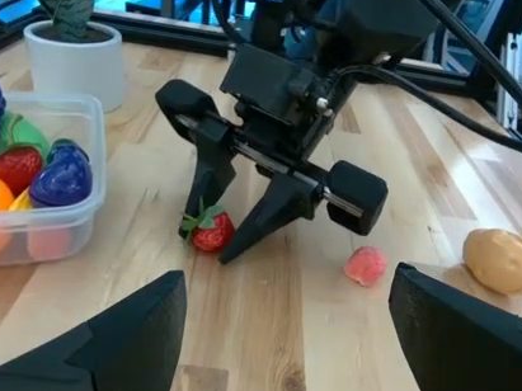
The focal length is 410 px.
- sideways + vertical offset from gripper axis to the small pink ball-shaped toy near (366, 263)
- Right 74 millimetres, down 78 millimetres
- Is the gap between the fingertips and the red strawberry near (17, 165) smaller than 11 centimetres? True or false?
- False
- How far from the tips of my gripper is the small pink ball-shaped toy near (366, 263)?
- About 200 millimetres
